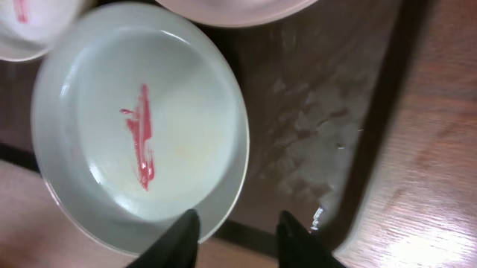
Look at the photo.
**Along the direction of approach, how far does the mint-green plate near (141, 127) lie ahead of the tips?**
11.2 centimeters

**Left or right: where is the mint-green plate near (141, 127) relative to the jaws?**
left

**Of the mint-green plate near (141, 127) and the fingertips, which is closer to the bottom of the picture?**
the fingertips

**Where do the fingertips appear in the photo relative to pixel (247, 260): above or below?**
above

